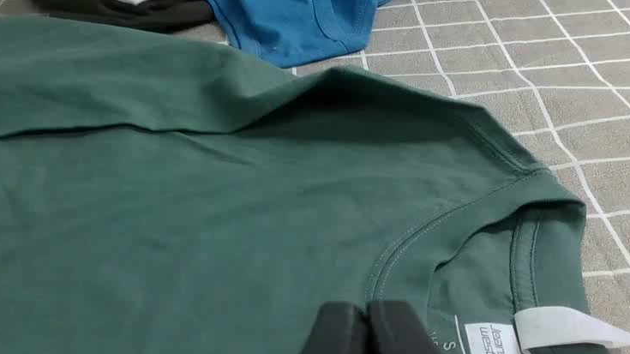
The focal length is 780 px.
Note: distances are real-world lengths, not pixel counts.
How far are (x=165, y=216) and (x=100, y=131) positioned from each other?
0.092m

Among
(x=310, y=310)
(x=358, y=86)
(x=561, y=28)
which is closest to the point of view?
(x=310, y=310)

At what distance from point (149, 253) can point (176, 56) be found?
0.161 metres

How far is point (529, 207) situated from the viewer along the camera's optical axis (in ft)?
1.197

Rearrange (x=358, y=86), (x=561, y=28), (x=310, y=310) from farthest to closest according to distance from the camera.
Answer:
(x=561, y=28)
(x=358, y=86)
(x=310, y=310)

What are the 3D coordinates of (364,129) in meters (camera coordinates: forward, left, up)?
(0.427, -0.027, 0.027)

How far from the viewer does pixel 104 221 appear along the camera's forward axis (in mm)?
401

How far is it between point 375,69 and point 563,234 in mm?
195

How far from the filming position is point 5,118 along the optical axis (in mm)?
471

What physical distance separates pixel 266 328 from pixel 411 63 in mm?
239

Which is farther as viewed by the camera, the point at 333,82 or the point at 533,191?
the point at 333,82

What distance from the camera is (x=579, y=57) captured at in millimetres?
501

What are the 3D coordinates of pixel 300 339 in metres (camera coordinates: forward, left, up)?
(0.329, 0.006, -0.069)

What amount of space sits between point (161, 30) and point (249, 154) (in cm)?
19.1

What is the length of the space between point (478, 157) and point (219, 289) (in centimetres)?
14.6

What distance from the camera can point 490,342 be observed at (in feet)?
1.033

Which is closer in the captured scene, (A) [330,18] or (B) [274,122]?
(B) [274,122]

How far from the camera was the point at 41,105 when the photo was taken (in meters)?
0.473

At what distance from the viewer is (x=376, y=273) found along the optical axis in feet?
1.144

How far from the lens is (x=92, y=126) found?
1.518 feet

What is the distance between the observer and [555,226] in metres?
0.355

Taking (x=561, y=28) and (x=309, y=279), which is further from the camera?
(x=561, y=28)

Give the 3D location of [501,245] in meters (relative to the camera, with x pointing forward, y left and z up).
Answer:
(0.351, -0.085, -0.031)
